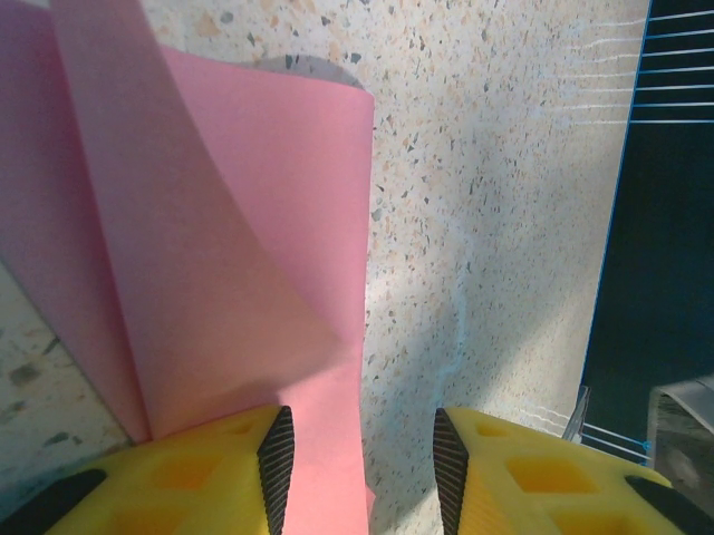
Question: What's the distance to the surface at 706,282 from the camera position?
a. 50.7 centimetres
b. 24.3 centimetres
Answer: a. 50.7 centimetres

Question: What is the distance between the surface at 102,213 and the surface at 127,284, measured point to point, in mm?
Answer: 11 millimetres.

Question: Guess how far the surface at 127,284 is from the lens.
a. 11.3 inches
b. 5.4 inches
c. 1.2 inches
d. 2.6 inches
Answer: d. 2.6 inches

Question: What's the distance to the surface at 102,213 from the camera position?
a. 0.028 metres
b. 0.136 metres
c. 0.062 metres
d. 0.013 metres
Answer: c. 0.062 metres

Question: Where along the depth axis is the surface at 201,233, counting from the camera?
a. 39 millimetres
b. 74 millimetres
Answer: b. 74 millimetres

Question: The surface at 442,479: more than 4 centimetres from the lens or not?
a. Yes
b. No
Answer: a. Yes

